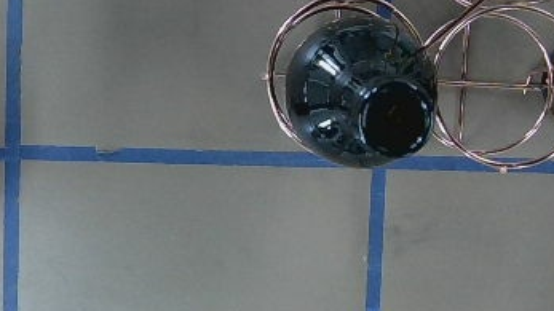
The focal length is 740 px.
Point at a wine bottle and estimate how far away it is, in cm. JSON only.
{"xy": [337, 69], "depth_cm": 32.1}
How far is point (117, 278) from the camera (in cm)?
49.4
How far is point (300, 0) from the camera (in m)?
0.49
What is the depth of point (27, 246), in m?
0.49
